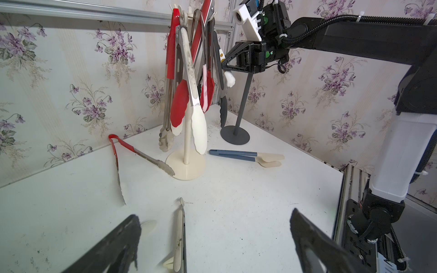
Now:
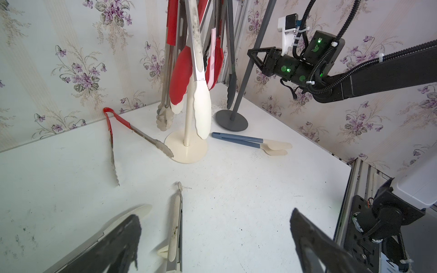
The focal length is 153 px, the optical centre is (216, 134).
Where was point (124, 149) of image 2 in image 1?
[128, 171]
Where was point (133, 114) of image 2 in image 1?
[136, 139]
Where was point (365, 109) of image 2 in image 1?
[347, 118]
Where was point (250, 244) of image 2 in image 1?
[250, 252]
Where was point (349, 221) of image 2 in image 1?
[344, 224]
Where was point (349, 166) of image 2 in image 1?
[342, 173]
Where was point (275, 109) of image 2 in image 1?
[267, 124]
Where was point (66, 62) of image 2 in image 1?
[78, 97]
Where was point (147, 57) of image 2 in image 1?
[147, 87]
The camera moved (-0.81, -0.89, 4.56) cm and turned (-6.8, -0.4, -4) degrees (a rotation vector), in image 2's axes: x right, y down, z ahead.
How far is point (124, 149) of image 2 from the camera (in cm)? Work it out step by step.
Same point in image 1: (128, 171)
Lens distortion: small
Without the rotation = (128, 171) rotated by (6.8, 0.4, 4) degrees = (129, 146)
Disparity in x = 129 - 124 = 5 px, too small to triangulate
Depth by eye: about 44.8 cm
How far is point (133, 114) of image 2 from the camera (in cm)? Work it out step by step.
Same point in image 1: (136, 139)
Lens distortion: small
Without the rotation = (136, 139) rotated by (6.8, 0.4, 4) degrees = (137, 115)
Disparity in x = 137 - 133 = 4 px, too small to triangulate
Depth by eye: about 55.6 cm
